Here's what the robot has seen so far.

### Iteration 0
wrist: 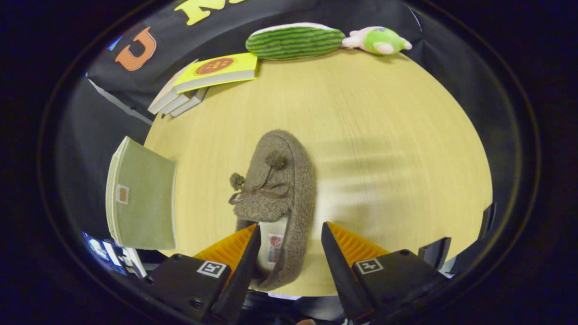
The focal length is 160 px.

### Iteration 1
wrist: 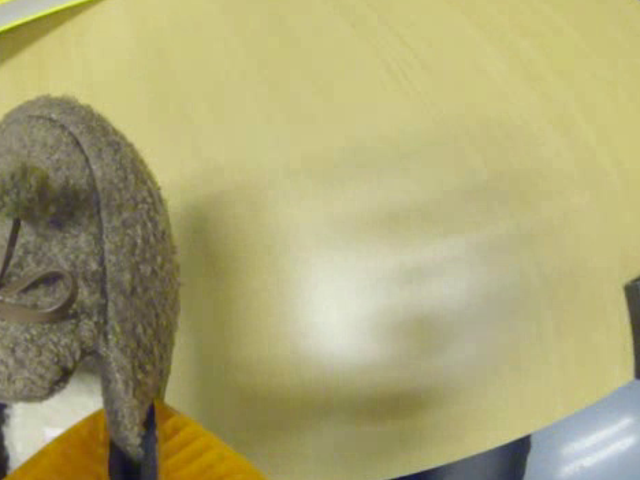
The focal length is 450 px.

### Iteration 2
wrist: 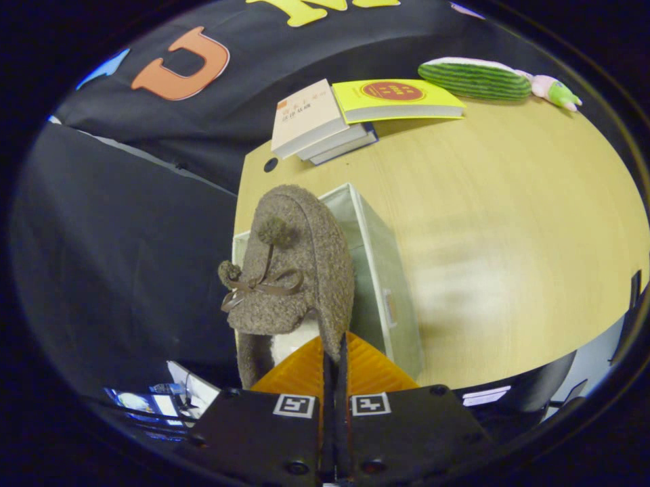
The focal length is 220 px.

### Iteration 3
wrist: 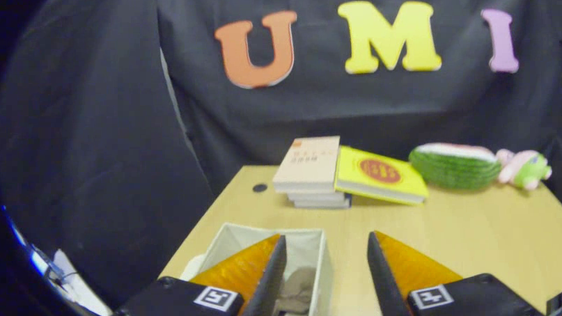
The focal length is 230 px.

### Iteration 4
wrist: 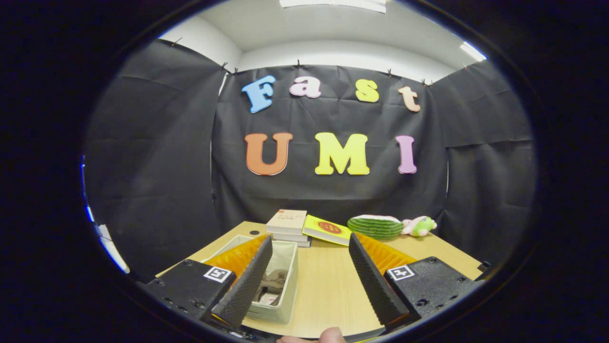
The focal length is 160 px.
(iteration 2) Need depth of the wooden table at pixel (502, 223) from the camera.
26.5 centimetres
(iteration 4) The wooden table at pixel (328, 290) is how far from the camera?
32.9 centimetres
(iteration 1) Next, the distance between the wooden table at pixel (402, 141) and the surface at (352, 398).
20.8 centimetres
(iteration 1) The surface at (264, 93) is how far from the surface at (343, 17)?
10.7 centimetres
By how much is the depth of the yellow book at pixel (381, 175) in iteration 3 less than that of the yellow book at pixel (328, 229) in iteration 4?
11.1 centimetres
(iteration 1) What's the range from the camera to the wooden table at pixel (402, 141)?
31.9 centimetres
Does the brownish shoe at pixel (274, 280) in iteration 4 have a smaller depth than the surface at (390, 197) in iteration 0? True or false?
false
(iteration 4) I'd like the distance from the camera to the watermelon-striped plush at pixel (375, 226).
65.4 centimetres
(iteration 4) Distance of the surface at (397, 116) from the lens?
87.6 centimetres
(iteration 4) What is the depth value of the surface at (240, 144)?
94.2 centimetres
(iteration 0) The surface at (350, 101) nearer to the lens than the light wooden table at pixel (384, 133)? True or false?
false
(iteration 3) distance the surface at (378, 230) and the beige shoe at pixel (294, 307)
29.2 centimetres
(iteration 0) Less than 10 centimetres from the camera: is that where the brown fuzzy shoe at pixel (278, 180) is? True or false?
false
